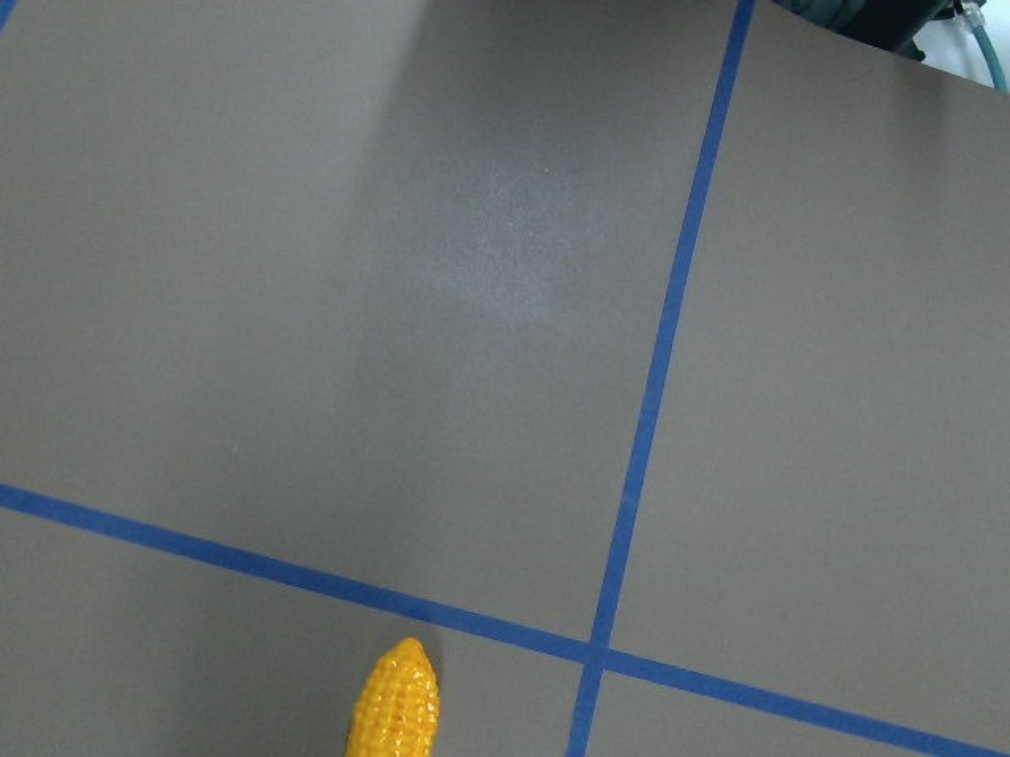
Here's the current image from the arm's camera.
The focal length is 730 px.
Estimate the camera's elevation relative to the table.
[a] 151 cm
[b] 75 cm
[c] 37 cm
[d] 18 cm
c
